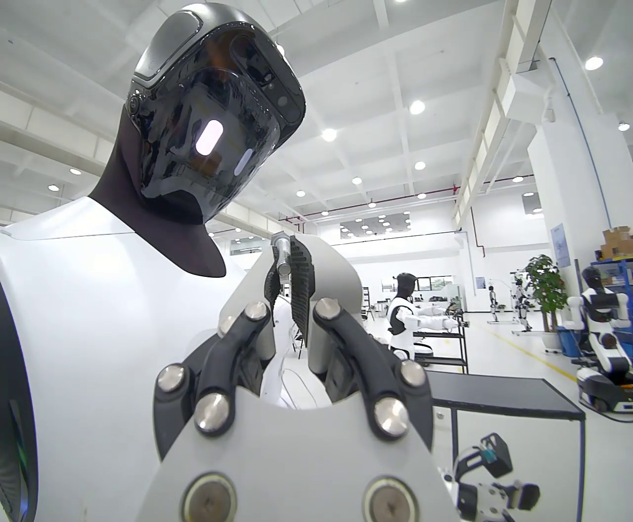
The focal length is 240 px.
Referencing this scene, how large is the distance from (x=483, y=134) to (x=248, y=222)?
6016mm

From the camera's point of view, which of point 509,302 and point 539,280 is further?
point 509,302

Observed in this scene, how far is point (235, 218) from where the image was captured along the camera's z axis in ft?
22.054

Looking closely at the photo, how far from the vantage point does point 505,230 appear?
233.42 inches

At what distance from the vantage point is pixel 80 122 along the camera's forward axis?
3633 mm

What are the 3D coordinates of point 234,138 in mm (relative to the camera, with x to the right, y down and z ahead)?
(-78, -128, 264)

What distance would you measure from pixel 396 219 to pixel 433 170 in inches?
70.96

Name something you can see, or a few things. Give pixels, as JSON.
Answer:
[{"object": "small metal pin", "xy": [281, 249]}]

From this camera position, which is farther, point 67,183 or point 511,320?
point 511,320

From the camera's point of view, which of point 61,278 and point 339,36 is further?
point 339,36

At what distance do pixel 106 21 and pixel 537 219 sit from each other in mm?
8969

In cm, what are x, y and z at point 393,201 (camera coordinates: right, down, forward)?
(276.1, -158.1, 717.6)

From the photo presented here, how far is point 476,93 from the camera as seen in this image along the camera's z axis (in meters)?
3.817

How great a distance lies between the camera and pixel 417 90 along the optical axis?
12.603ft

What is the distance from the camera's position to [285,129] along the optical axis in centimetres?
30.0

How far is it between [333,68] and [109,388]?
14.401ft

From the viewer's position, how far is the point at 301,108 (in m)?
0.285

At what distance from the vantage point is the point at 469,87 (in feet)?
12.277
